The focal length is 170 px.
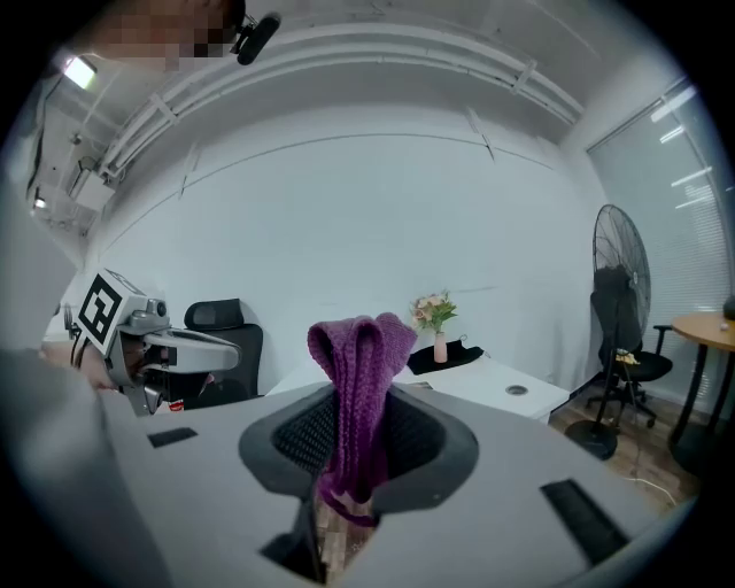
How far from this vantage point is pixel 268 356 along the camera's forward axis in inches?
33.43

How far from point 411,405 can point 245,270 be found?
3.555 ft

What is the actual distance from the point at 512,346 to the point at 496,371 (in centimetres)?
54.7

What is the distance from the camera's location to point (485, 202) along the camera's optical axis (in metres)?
0.904

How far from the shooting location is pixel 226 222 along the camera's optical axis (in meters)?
0.879

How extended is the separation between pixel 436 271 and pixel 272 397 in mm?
925

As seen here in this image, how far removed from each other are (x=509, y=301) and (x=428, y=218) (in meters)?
0.695

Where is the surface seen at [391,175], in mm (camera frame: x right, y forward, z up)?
(149, 907, 717)

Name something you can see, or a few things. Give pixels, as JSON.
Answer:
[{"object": "cloth", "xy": [358, 402]}]

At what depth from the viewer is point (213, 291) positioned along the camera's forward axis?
860 millimetres

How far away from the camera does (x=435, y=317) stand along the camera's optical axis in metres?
0.675

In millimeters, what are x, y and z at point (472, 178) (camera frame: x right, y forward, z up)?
(704, 912, 773)

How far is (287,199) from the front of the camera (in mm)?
890

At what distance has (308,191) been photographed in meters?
0.894

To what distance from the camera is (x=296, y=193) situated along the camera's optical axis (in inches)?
35.14
